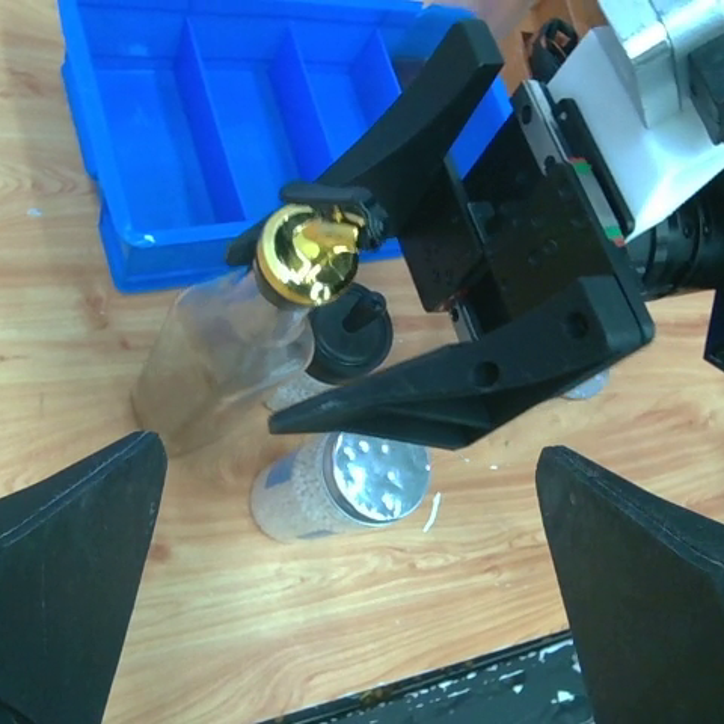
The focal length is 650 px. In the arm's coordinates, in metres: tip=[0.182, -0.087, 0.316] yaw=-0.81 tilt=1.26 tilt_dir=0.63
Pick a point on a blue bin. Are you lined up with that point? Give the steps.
Blue bin: at (175, 150)
Where the gripper would land if lowered straight down: (157, 550)
Error right in the picture: about -0.025 m (as if seen from straight overhead; perspective puts the point's pixel right of the landing spot)
Error up in the picture: about 0.297 m
Picture right, in the arm's axes = (cos(yaw), sin(yaw)) = (cos(-0.81), sin(-0.81)) = (0.689, -0.724)
Picture up, in the arm's axes = (-sin(yaw), cos(yaw)) = (0.724, 0.689)
Move = error right * picture right + error up * picture up = -0.025 * (0.689, -0.724) + 0.297 * (0.724, 0.689) = (0.198, 0.223) m
Target = tip + move = (0.182, -0.087) + (0.198, 0.223) = (0.380, 0.136) m
Distance to move = sqrt(0.198^2 + 0.223^2) = 0.298 m
Lined up (within 0.02 m)? 0.298 >= 0.02, so no
